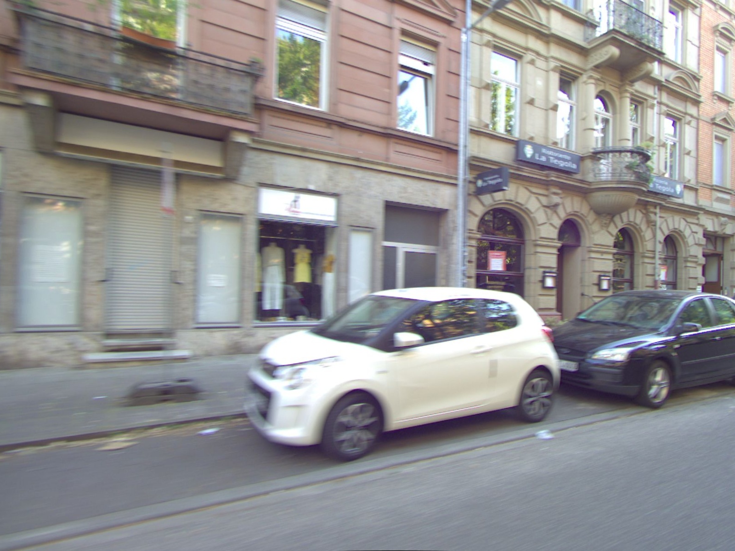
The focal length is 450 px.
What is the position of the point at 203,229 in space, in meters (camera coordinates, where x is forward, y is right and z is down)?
(8.52, -2.98, -0.80)

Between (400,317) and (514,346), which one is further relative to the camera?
(514,346)

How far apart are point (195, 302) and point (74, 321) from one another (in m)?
1.80

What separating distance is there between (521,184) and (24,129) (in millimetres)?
10517

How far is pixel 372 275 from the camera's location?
9.90 metres

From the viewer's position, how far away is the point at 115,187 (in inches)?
314

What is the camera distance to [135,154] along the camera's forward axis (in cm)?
770

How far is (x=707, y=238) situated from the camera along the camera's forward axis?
708 inches

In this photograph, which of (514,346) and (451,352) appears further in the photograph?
(514,346)

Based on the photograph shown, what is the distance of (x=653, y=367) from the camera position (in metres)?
5.72

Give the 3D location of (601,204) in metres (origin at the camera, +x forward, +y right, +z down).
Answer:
(13.03, 6.97, -2.04)

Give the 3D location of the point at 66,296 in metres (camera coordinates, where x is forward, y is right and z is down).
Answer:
(7.60, -4.81, 0.33)

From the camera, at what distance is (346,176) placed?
9.56 m

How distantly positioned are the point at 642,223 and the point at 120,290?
49.5 feet

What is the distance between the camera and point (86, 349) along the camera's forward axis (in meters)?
7.49

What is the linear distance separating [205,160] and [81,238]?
2.27m

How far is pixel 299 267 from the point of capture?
32.4 feet

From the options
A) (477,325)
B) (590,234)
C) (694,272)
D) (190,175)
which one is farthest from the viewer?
(694,272)

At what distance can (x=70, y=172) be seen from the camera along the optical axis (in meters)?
7.44

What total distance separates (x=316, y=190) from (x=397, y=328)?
5708mm

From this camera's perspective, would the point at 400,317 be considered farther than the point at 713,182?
No

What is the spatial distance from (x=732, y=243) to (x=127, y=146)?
2095 cm

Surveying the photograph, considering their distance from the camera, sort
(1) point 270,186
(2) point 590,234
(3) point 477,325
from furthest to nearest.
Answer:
1. (2) point 590,234
2. (1) point 270,186
3. (3) point 477,325
